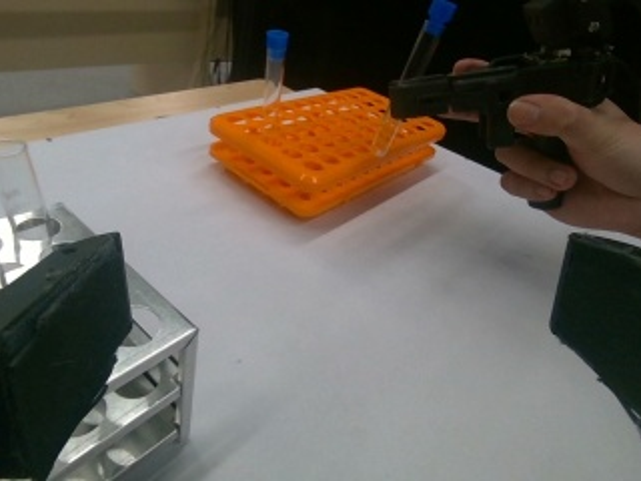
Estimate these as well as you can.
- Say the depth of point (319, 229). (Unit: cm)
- It's about 36.0 cm away.
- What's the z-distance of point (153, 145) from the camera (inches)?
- It's 16.0 in away.
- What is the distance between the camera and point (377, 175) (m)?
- Around 0.416 m.
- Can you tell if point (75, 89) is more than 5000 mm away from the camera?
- no
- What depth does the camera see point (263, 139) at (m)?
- Looks like 0.360 m.
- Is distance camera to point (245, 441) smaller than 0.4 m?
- yes
